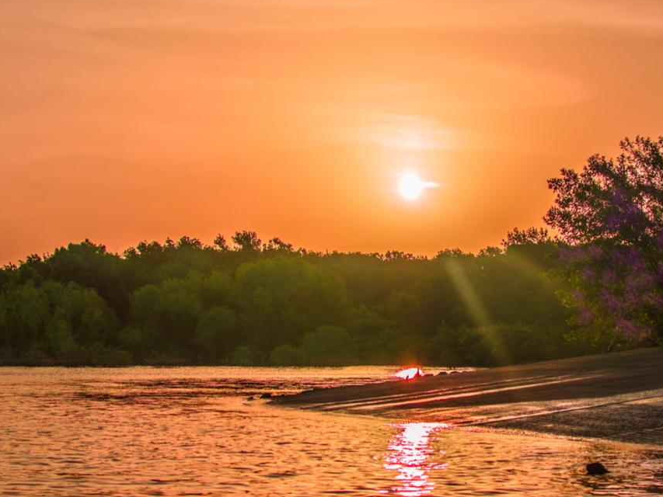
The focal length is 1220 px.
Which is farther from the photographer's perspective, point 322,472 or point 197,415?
point 197,415

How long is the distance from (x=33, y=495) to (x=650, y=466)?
32.2ft

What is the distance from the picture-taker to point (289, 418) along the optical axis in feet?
109

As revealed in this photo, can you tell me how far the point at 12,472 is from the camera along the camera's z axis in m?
20.8

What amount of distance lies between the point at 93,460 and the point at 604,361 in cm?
2275

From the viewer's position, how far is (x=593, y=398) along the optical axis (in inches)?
1180

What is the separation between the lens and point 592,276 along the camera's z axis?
51364 mm

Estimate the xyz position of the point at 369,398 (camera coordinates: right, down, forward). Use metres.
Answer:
(1.20, 4.74, 38.21)

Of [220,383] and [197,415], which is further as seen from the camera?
[220,383]

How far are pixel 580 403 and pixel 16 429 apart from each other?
13941 millimetres

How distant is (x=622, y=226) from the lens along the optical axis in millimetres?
48917

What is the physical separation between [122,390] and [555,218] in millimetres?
20953

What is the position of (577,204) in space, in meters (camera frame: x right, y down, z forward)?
(10.14, -1.81, 49.91)

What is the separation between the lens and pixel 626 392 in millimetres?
30335

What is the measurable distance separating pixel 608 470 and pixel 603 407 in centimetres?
918

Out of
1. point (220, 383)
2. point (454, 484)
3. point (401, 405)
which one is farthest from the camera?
point (220, 383)

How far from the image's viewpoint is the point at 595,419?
26.6 m

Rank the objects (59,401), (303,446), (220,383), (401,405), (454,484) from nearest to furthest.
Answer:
(454,484), (303,446), (401,405), (59,401), (220,383)

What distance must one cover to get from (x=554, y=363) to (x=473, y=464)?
23.8 meters

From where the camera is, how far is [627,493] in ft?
55.0

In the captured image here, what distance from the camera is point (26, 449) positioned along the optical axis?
2501cm

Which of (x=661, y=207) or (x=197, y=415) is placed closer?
(x=197, y=415)

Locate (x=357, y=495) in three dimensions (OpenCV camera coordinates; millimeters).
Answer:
(381, 3562, 17458)
